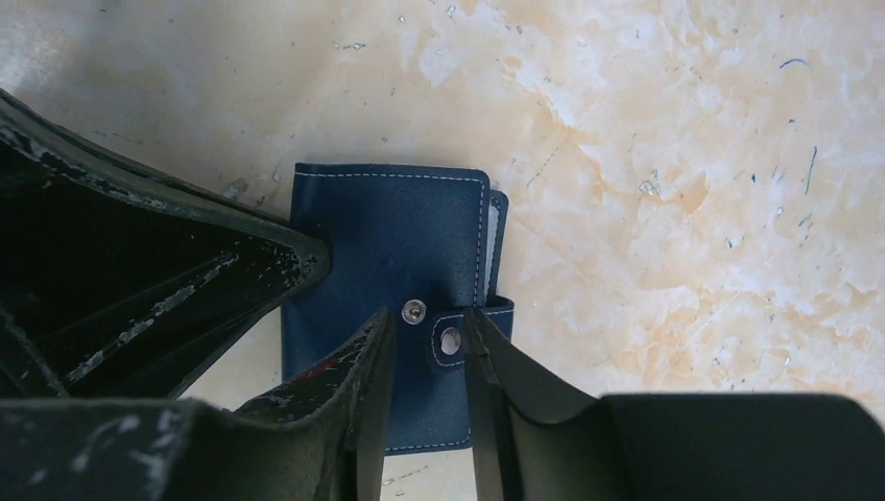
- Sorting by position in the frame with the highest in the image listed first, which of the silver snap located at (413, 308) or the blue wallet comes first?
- the blue wallet
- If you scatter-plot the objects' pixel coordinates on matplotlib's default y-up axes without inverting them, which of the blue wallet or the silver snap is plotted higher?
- the silver snap
